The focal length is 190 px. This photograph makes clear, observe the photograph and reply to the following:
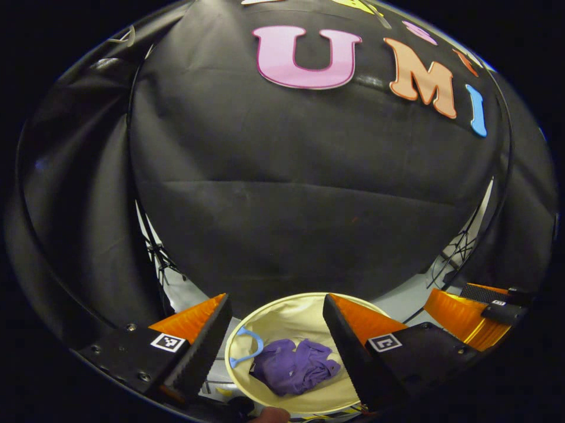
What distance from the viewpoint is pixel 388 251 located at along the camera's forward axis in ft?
1.845

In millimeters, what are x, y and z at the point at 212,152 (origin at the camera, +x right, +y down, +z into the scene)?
(-167, -161, 407)

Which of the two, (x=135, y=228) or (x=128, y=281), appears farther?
(x=135, y=228)

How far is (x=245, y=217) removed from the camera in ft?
1.597

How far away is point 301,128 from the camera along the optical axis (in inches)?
16.07

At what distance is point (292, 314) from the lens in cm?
42.1

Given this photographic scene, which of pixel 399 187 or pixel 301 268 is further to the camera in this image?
pixel 301 268

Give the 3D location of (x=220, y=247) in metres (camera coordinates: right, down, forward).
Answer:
(-0.180, 0.118, 0.520)

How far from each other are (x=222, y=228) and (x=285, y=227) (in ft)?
0.567

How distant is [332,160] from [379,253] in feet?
1.272

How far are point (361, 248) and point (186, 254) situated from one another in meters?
0.567

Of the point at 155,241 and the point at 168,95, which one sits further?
the point at 155,241

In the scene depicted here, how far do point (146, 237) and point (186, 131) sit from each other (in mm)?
413

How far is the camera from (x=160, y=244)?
548 mm

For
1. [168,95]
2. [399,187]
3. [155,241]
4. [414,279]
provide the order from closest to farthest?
[168,95]
[399,187]
[155,241]
[414,279]

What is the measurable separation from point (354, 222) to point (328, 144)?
0.857 ft

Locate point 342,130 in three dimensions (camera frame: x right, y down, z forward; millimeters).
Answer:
(149, -230, 411)

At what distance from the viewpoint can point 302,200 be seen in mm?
485

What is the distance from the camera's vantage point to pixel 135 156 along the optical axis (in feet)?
1.205

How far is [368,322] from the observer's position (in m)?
0.085

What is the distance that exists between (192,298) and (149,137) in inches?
33.86

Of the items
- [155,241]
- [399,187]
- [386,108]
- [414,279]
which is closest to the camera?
[386,108]

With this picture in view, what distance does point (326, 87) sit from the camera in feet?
1.143
